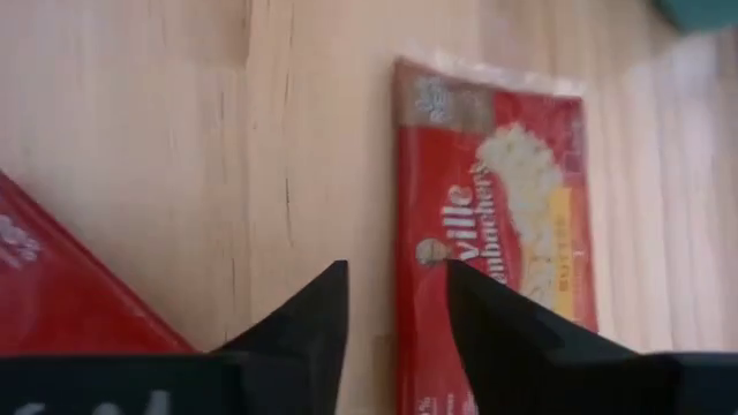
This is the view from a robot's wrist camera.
gripper move toward the teal basket at (698, 19):
Right 20.0 cm, up 8.6 cm and forward 16.9 cm
the popcorn bag at (492, 208) distance along gripper axis:
5.8 cm
L/R of the popcorn bag at (492, 208) w.r.t. gripper:
Right
